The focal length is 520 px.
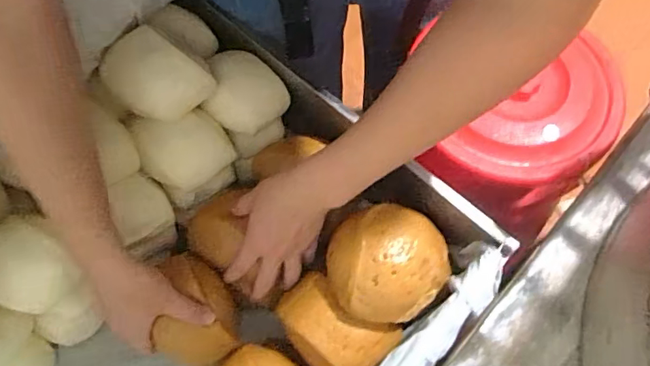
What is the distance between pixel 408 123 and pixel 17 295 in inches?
15.30

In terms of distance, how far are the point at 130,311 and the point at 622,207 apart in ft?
1.576

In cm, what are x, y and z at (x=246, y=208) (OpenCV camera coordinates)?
(-7.7, 2.6, 51.1)

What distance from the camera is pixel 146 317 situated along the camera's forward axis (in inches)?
19.42

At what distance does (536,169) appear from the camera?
1.847ft

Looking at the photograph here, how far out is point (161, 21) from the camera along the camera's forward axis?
0.572m

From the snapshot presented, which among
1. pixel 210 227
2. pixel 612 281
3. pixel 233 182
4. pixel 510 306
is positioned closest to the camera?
pixel 612 281

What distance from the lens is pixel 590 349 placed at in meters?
0.438

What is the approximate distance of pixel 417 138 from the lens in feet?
1.386

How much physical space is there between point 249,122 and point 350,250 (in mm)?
184

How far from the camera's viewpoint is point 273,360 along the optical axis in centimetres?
49.9

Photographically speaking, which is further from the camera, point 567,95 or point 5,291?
point 567,95

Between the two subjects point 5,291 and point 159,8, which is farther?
point 159,8

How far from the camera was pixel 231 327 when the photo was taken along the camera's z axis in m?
0.531

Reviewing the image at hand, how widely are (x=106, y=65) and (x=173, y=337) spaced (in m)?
0.279

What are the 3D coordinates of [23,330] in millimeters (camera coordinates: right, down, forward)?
(-322, 157, 551)

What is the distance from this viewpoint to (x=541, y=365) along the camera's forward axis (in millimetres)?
454

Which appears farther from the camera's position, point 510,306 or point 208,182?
point 208,182

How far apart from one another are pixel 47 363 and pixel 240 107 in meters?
0.379

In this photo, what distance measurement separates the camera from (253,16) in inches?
22.57

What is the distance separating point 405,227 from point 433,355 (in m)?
0.118

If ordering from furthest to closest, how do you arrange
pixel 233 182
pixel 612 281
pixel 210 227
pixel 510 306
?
pixel 233 182 → pixel 210 227 → pixel 510 306 → pixel 612 281

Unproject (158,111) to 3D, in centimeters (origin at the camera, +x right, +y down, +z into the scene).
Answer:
(-16.6, -7.2, 51.6)
